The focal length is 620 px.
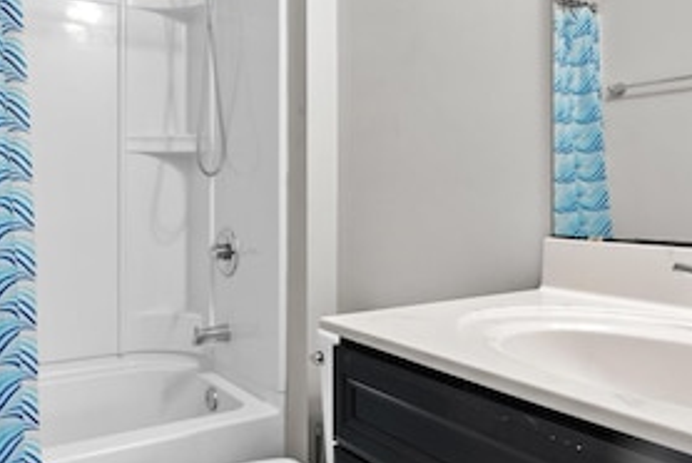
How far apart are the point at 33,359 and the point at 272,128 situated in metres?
0.91

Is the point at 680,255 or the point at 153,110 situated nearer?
the point at 680,255

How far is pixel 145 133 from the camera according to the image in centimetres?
230

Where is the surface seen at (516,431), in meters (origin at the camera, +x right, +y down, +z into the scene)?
(0.17, 0.21, 0.72)

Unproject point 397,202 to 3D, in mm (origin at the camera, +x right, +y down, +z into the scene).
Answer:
(113, -78, 1590)

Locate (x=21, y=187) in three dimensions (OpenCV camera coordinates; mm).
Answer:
(-781, -105, 1378)

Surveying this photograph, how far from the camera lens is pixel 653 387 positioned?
0.96 meters

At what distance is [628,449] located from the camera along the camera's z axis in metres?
0.63

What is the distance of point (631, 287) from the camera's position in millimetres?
1172

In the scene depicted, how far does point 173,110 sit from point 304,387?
122 cm

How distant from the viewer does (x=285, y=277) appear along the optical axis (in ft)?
6.05

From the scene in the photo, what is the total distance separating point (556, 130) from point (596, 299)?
0.33 m

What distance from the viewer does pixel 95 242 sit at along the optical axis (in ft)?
7.28

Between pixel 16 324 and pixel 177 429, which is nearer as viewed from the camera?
pixel 16 324

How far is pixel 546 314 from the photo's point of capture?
42.4 inches

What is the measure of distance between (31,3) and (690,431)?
7.20 ft

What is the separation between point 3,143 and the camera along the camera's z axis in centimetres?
135

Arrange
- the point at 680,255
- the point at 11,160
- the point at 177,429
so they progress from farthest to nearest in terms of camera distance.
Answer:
the point at 177,429, the point at 11,160, the point at 680,255

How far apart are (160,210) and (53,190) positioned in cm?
42

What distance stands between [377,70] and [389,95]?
85 mm

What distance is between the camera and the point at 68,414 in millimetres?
2078

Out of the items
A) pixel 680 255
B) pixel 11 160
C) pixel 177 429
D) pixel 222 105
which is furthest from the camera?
pixel 222 105

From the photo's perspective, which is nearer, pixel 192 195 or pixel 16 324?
pixel 16 324
